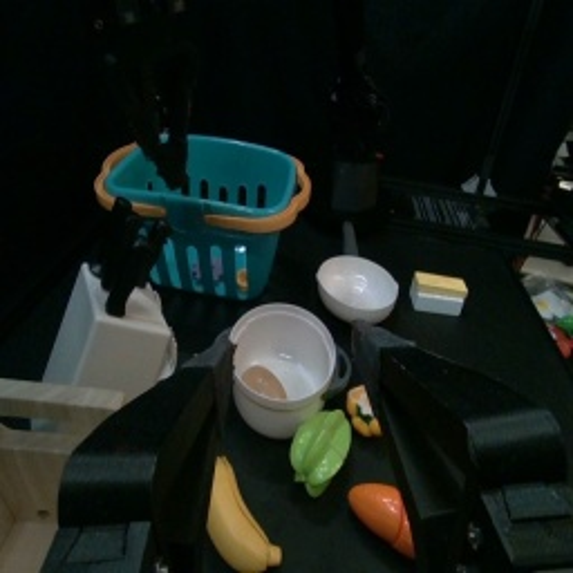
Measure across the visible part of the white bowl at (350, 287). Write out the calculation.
True span ≈ 12.2 cm
Opposite edges: (316, 276), (395, 302)
Span in pixels = √((395 - 316)² + (302 - 276)²) = 83 px
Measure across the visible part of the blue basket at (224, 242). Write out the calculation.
True span ≈ 24.1 cm
Opposite edges: (97, 192), (281, 229)
Span in pixels = √((281 - 97)² + (229 - 192)²) = 188 px
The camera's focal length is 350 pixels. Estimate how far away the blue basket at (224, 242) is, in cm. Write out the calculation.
Depth = focal length × true span / span in pixels = 350 × 24.1 / 188 = 44.9 cm
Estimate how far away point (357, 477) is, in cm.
36.1
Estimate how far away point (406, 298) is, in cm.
57.9
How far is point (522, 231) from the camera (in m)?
0.94
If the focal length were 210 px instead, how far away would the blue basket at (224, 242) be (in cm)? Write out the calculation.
Depth = focal length × true span / span in pixels = 210 × 24.1 / 188 = 26.9 cm
